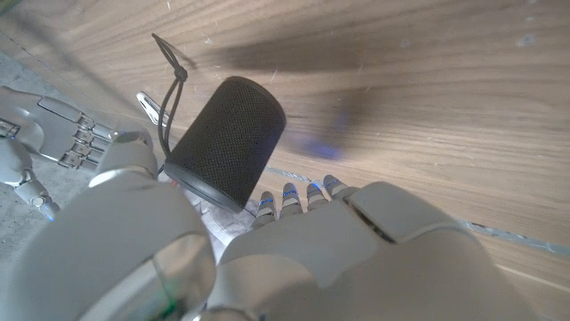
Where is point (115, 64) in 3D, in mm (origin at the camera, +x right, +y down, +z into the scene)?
(-246, -137, 297)

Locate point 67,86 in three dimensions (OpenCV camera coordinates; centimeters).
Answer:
(-60.9, -20.7, 57.0)

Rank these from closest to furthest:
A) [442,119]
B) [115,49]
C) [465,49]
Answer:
1. [465,49]
2. [442,119]
3. [115,49]

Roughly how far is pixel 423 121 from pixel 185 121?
0.346 meters

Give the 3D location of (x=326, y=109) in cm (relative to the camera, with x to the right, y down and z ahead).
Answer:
(4.0, -4.4, 17.2)

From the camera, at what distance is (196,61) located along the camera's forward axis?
7.89 inches

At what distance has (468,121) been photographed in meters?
0.125

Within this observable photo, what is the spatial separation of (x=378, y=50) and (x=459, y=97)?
0.053 m

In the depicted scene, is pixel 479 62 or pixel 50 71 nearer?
pixel 479 62

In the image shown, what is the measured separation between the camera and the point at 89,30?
0.821ft

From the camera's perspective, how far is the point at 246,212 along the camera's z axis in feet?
2.107

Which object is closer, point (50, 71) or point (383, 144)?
point (383, 144)

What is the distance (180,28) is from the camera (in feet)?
0.568

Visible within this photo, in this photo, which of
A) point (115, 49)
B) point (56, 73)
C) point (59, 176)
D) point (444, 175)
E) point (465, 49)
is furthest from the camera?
point (59, 176)

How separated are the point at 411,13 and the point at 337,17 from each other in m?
0.036

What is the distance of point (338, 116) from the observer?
172 millimetres

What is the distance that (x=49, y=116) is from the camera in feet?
0.999

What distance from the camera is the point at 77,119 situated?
326 mm

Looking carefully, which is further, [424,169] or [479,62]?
[424,169]

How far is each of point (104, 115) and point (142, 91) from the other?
0.491m

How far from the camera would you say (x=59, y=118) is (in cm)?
31.1

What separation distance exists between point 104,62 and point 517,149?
0.481 meters

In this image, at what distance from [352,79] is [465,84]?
0.199 ft
